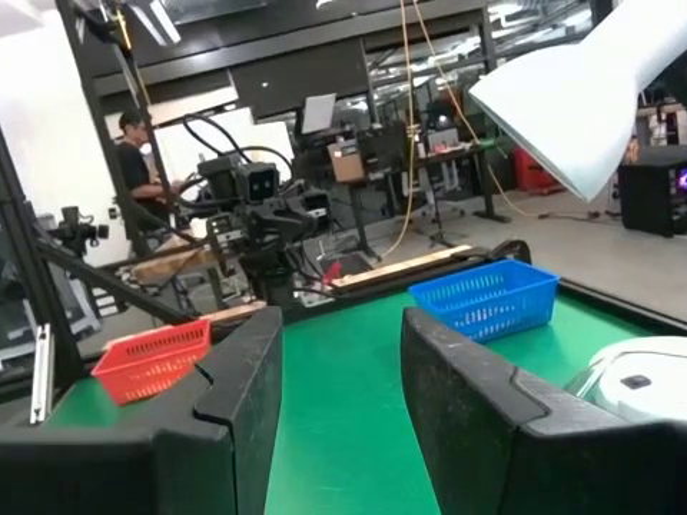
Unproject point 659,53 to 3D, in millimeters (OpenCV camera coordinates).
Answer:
(210, -136, 325)

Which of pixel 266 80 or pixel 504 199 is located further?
pixel 504 199

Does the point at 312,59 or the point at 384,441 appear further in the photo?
the point at 312,59

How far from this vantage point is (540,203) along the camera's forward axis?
189.29 inches

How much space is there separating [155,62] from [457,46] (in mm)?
3036

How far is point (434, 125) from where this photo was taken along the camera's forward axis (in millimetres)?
4645

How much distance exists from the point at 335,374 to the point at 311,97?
408.5 centimetres

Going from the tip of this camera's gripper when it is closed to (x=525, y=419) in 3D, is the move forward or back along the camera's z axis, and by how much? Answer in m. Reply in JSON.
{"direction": "back", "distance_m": 0.047}

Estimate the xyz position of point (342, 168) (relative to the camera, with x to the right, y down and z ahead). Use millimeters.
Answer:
(-16, -791, 4132)

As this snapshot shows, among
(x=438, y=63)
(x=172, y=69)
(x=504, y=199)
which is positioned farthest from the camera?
(x=504, y=199)

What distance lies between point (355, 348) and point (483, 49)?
4.966 metres

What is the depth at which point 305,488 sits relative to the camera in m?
0.380

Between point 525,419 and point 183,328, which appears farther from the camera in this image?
point 183,328

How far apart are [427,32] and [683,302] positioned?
3.556 m

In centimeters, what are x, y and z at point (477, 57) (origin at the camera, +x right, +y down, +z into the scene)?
(135.5, -203.9, 484.6)

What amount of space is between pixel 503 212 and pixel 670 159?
1787 millimetres

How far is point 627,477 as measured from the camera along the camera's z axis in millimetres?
47

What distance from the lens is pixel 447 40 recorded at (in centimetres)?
479.0

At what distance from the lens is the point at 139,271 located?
5.706ft

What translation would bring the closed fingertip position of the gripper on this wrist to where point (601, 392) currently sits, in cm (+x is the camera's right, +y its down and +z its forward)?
(20.0, 8.8, 27.2)

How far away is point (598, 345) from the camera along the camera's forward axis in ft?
1.653

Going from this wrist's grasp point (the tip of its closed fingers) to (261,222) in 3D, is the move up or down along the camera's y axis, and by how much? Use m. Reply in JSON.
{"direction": "up", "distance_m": 0.063}

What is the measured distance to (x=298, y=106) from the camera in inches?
183.77

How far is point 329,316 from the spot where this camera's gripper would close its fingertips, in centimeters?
66.0

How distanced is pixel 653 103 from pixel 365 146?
2118mm

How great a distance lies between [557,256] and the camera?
10.704 feet

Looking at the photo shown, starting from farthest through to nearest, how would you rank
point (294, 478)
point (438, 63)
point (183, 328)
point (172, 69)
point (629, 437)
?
point (438, 63) → point (172, 69) → point (183, 328) → point (294, 478) → point (629, 437)
